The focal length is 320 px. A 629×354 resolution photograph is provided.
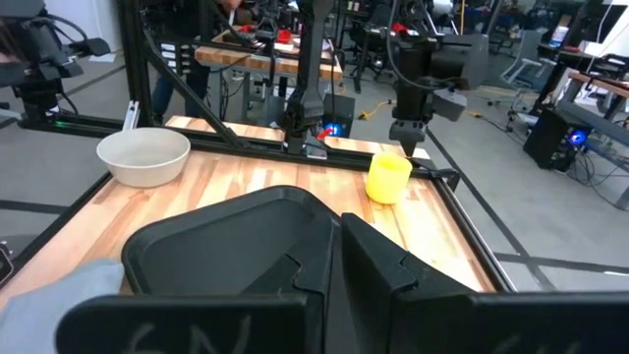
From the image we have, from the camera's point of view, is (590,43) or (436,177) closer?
(436,177)

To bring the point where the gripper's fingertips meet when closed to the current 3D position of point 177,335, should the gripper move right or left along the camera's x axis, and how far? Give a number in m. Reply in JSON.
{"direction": "left", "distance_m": 0.026}

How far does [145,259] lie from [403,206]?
513 mm

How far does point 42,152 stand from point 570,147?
4269 mm

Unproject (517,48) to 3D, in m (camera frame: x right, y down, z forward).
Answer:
(2.828, -1.746, 4.374)

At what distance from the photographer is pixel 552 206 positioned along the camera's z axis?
245.2cm

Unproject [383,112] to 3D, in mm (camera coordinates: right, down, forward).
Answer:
(832, -734, 3758)

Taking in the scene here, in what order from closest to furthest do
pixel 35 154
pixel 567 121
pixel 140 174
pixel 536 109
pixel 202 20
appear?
pixel 140 174 < pixel 202 20 < pixel 35 154 < pixel 567 121 < pixel 536 109

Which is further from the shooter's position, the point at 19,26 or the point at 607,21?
the point at 607,21

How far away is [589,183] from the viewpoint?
113.89 inches

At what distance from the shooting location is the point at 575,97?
3.082 m

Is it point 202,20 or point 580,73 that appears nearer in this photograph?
point 202,20

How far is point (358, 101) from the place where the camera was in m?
3.927

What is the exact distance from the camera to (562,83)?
332.2 cm

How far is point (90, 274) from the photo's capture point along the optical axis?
40.3 centimetres

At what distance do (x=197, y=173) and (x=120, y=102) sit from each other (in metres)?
2.804

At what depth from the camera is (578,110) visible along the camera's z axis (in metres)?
2.932

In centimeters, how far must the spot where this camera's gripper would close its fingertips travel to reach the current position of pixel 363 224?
1.6

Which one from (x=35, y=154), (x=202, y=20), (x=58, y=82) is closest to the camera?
(x=58, y=82)

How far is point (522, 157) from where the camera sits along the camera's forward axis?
10.425 ft

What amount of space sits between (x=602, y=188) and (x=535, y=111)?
1.263 metres

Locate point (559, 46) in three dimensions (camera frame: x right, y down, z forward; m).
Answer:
(2.720, -1.413, 3.482)

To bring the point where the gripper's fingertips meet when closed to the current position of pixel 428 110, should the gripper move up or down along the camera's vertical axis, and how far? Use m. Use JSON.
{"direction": "up", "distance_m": 0.123}

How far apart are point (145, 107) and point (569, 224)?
9.048 ft

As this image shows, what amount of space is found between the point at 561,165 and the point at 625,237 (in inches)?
36.83

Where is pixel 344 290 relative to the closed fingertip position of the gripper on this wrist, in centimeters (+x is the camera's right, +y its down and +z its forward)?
(3.8, 16.0, 38.5)

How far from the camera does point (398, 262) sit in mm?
70
